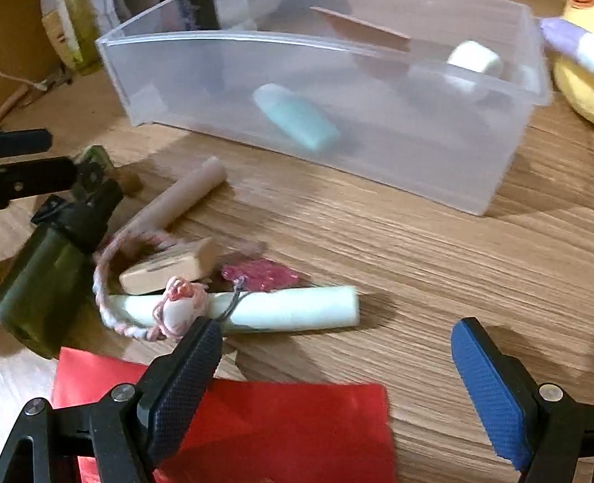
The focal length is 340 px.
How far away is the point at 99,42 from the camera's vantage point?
0.570 feet

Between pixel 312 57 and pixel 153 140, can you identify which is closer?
pixel 312 57

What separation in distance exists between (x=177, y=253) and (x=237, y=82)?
0.297 ft

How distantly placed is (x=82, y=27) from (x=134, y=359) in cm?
40.5

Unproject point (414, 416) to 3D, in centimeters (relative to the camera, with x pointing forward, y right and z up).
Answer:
(10.5, 4.0, -6.3)

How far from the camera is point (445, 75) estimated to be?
0.333 ft

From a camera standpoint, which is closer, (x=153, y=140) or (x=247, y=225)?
(x=247, y=225)

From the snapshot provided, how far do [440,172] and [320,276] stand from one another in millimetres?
71

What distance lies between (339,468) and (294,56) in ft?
0.516

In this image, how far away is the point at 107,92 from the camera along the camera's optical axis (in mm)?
293

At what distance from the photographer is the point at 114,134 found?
0.780ft

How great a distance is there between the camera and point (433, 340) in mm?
121

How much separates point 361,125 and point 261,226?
6.6 cm

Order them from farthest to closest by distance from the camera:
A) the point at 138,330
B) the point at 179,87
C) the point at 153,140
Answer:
the point at 153,140, the point at 179,87, the point at 138,330

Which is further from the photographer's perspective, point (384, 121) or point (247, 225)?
point (247, 225)

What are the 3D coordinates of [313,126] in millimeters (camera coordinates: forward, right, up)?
(161, 7, 56)

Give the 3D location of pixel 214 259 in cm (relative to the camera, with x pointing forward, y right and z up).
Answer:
(13.8, -3.4, -0.7)

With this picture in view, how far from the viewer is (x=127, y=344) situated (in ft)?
0.447

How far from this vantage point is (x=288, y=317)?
0.396 feet

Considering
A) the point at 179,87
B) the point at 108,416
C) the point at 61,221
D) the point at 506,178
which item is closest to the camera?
the point at 108,416

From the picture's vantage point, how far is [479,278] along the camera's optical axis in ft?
0.435

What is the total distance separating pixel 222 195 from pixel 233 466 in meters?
0.131
